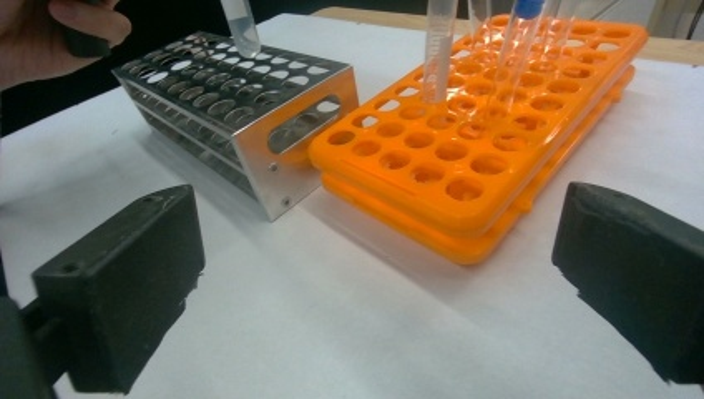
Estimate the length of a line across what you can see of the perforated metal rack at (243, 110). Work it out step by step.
True size ≈ 11.6 cm
Edge pixels: (194, 155), (278, 48)
Size in pixels = √((278 − 194)² + (155 − 48)²) = 136 px
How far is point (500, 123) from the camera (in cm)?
21.1
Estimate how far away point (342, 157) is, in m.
0.22
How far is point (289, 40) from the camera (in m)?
0.54
